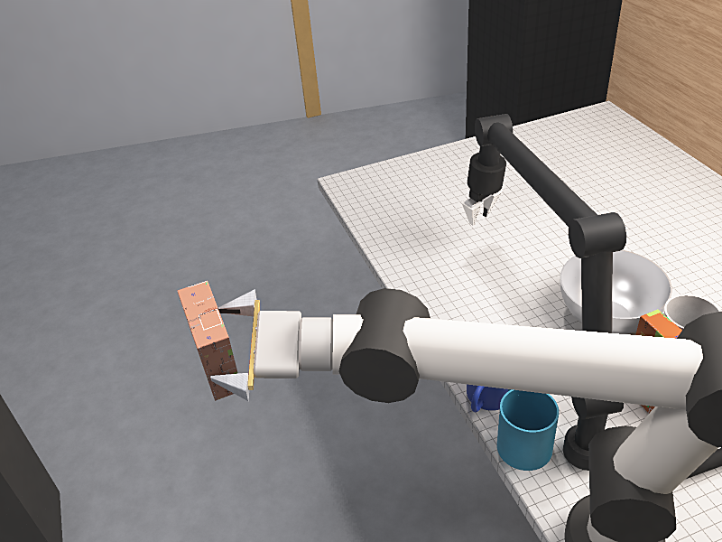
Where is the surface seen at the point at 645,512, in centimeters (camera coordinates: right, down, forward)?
(34.7, 29.4, 86.9)

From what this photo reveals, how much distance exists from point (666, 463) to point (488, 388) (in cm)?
38.8

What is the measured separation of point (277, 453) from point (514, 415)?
1069 millimetres

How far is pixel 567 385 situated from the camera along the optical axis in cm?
81.2

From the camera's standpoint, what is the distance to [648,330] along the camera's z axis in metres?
1.126

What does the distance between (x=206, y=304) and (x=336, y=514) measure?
3.986 feet

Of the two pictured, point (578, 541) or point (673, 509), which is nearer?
point (673, 509)

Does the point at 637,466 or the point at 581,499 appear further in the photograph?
the point at 581,499

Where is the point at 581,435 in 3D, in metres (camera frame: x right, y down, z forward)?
(0.339, 0.253, 1.097)

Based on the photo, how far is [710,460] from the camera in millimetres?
1093

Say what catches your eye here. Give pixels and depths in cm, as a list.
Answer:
- box (208, 334): 84.6 cm
- mug (527, 416): 117.6 cm

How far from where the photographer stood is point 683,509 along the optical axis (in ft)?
3.481

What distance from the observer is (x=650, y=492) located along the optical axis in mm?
863

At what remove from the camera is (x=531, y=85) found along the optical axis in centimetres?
265.9

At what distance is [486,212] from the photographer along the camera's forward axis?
1504 millimetres

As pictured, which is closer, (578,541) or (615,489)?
(615,489)

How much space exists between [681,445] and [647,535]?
0.164 metres

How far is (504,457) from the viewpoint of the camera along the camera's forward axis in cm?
113.8
